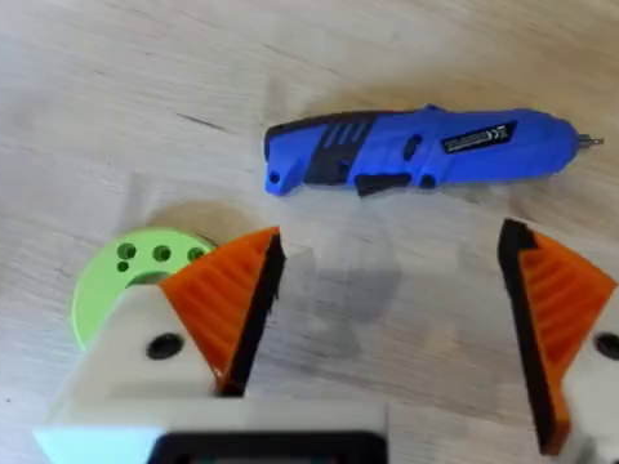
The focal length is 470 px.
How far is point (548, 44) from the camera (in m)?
0.372
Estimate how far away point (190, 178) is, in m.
0.314
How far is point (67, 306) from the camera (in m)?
0.289
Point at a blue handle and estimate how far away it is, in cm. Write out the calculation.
Pixel: (374, 152)
Endpoints: (267, 161), (580, 135)
Span in the image = √((580 - 267)² + (161 - 135)²) = 314 px
Actual span ≈ 20.3 cm
Distance from the camera = focal length × actual span / span in the image = 470 × 20.3 / 314 = 30.4 cm
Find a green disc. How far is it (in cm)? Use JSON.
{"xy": [147, 255], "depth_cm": 28.2}
